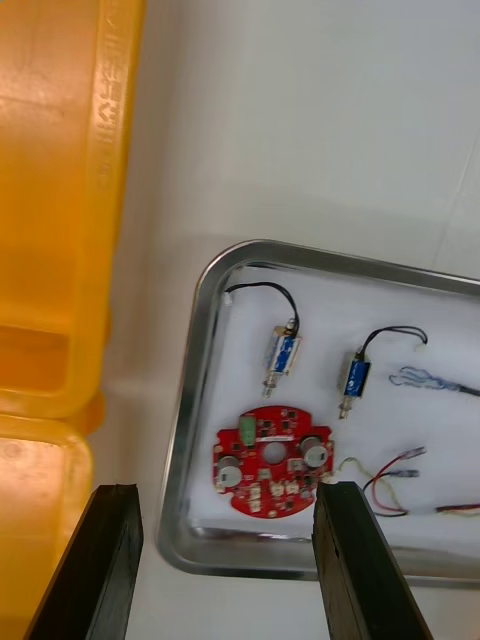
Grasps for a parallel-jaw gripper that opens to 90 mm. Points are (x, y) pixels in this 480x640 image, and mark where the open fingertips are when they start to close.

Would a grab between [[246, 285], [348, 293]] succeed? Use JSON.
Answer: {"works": false, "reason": "misses"}

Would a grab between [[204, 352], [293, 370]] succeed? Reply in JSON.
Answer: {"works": false, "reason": "slips"}

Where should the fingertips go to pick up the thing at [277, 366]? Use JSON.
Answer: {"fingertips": [[241, 354], [323, 351]]}

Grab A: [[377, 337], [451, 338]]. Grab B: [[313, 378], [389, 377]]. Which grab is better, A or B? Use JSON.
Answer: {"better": "B", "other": "misses"}

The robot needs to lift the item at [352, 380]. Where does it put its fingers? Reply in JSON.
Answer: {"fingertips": [[327, 381], [375, 382]]}

